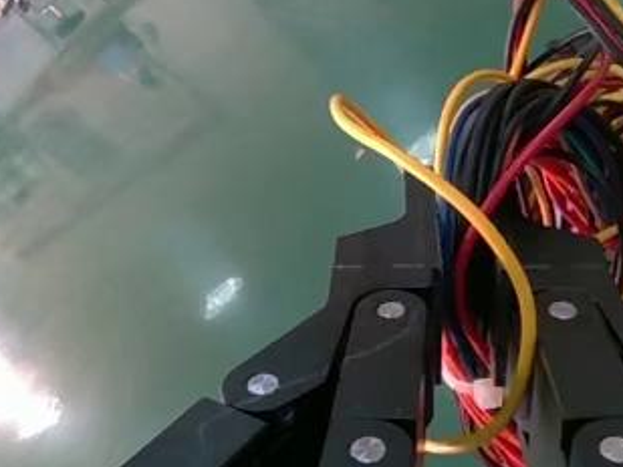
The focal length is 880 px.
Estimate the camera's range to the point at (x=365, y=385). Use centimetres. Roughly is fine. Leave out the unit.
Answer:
10
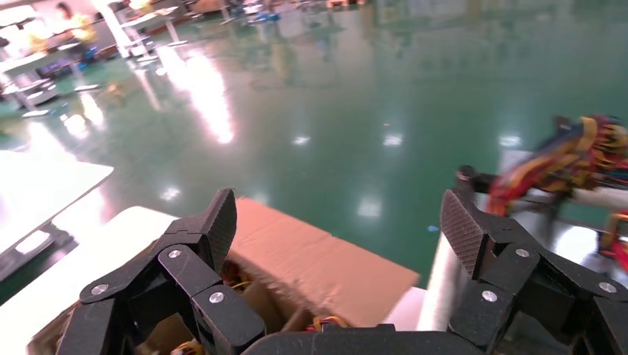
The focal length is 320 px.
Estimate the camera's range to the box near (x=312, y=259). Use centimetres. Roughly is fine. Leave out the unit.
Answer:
49
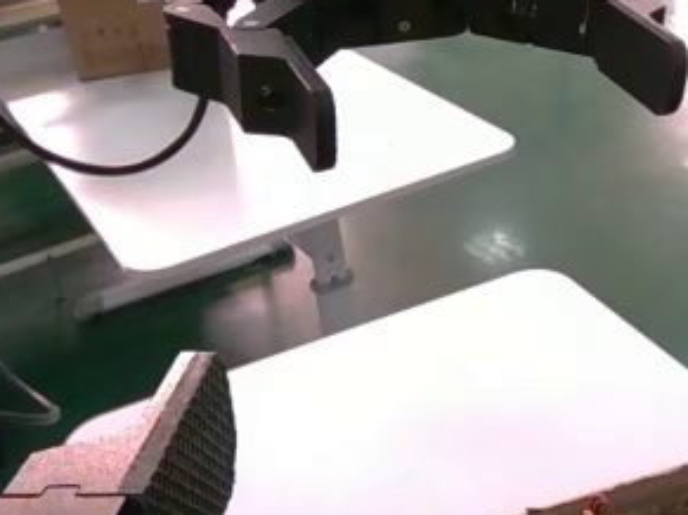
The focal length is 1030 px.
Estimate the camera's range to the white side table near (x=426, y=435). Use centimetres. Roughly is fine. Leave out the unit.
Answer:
101
